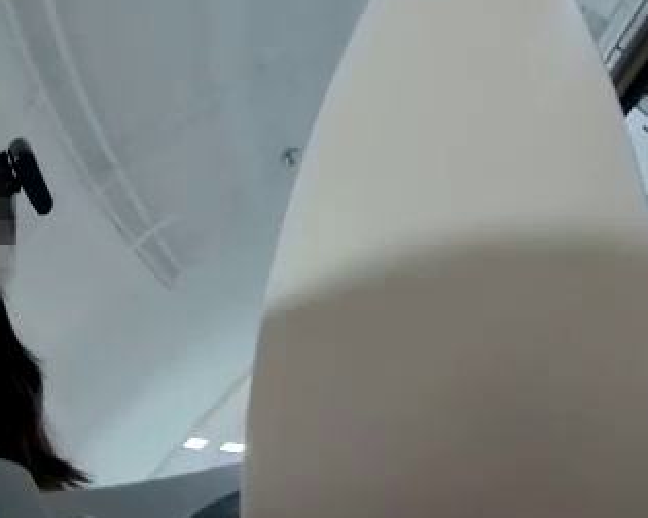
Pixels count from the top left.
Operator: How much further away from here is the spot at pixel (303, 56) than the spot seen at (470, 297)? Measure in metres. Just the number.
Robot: 2.67
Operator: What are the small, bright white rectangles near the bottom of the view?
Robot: Ceiling lights
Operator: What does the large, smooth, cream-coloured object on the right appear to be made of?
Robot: It appears to be made of smooth plastic.
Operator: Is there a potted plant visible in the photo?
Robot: No, there is not.
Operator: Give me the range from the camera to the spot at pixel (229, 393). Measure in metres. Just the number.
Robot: 3.46
